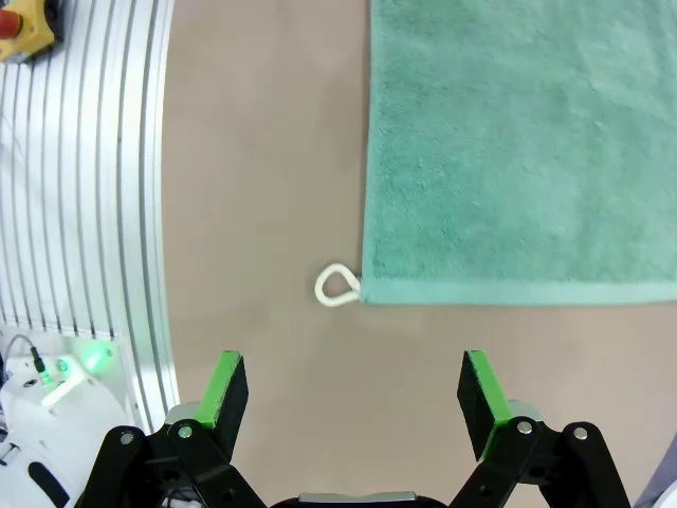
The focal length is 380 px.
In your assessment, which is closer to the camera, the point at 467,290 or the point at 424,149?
the point at 424,149

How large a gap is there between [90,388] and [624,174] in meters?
0.603

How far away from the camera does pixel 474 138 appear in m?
0.240

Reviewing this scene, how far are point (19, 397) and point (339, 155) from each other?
0.472 m

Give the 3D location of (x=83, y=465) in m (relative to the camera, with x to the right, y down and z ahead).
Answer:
(-0.289, 0.230, 0.319)

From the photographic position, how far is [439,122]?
0.775 ft

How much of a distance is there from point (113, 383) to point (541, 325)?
474 millimetres

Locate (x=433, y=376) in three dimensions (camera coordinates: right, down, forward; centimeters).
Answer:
(7.1, 8.9, 28.0)

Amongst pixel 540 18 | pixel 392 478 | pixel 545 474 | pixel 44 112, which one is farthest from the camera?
pixel 44 112

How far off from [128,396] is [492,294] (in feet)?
1.431

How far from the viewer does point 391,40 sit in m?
0.222

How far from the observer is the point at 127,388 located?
1.365ft

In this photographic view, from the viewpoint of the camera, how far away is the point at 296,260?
255 mm

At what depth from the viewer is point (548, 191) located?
249 mm

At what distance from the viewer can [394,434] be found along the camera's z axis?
29.3 centimetres

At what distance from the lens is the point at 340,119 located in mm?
234

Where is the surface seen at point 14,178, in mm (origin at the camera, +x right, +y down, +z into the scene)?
(-413, -104, 353)

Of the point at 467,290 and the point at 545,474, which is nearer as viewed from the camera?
the point at 545,474

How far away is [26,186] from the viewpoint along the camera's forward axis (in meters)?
0.357

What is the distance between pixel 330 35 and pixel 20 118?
0.411 meters

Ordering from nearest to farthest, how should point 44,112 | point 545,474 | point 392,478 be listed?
1. point 545,474
2. point 392,478
3. point 44,112

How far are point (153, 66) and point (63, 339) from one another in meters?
0.347
